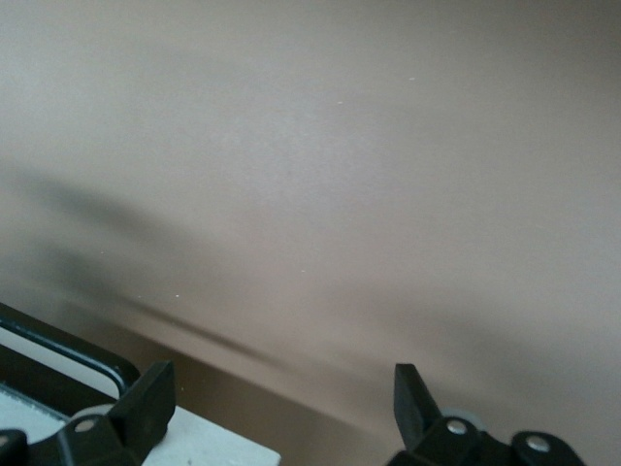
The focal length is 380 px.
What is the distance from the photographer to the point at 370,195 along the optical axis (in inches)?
12.64

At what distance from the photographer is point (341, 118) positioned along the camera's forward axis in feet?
1.067

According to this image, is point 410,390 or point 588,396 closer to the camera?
point 410,390

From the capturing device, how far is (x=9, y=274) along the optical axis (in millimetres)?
407

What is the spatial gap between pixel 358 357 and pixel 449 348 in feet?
0.251

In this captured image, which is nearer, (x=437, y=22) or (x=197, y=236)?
(x=437, y=22)

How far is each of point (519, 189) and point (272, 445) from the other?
1.016 ft

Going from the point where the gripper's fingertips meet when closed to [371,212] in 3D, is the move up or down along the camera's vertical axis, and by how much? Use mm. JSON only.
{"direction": "up", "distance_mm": 79}

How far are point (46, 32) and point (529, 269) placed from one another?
0.519m

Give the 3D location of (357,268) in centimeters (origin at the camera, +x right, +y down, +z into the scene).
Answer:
(3.8, 2.9, 32.5)

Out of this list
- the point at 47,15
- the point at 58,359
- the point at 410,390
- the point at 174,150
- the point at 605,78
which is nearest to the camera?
the point at 410,390

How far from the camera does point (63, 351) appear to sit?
0.732ft

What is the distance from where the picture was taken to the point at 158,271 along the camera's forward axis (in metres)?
0.366

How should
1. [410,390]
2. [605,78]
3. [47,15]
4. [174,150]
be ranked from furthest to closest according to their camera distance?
[47,15] > [174,150] > [605,78] > [410,390]

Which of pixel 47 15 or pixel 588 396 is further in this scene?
pixel 47 15

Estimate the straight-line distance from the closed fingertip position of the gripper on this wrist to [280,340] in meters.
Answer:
0.181

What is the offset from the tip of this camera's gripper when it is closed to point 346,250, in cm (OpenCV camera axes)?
(4.0, -4.5, 16.3)

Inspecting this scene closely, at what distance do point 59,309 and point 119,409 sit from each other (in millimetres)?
349

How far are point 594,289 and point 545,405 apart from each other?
0.099 meters

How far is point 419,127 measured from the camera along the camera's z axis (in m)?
0.311

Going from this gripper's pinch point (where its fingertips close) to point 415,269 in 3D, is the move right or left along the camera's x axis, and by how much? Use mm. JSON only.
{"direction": "right", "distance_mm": 97}

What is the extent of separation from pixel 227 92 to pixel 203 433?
0.280m

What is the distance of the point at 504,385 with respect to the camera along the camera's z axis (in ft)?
0.987

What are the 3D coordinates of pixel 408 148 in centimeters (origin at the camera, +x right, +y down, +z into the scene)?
(7.9, -7.2, 31.3)

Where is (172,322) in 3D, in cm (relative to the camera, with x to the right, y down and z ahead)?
(-13.7, 8.6, 36.4)

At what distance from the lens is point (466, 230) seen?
0.305 m

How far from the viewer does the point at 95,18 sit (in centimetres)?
37.7
